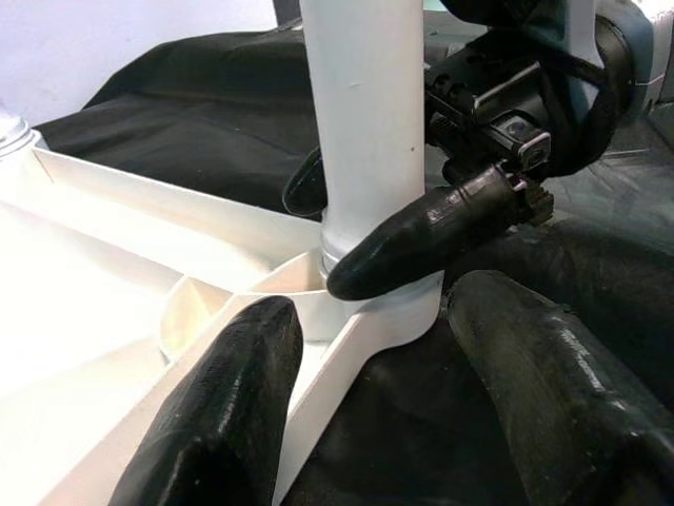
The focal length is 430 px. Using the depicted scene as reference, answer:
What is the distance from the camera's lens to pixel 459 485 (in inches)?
5.20

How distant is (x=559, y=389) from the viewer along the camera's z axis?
6.1 cm

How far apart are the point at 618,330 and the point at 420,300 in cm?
7.8

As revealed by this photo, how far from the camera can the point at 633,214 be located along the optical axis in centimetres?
20.5

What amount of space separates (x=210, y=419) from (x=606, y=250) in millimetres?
192

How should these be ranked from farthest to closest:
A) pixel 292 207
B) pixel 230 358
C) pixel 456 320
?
pixel 292 207 > pixel 456 320 > pixel 230 358

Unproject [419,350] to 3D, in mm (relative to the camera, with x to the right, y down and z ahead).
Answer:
(31, 39, 170)

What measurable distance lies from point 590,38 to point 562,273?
96 mm

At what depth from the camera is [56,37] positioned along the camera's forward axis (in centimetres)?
42.9

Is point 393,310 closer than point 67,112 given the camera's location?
Yes

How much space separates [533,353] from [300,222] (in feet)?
0.43

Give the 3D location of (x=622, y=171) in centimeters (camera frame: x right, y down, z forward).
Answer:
(15.5, -4.5, 23.2)

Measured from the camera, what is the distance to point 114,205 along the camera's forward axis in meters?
0.27

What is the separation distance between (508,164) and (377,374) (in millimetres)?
90

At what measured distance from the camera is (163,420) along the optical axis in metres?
0.06

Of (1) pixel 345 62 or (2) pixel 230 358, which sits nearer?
(2) pixel 230 358

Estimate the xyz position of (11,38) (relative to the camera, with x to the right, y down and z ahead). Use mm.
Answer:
(-314, -204, 402)

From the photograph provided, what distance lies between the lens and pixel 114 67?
19.02 inches

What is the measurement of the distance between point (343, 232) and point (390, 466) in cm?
8.1

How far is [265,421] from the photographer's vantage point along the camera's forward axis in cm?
6.8

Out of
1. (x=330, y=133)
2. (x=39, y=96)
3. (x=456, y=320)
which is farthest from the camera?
(x=39, y=96)

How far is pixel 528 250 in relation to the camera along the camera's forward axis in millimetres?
200

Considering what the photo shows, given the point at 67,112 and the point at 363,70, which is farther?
the point at 67,112
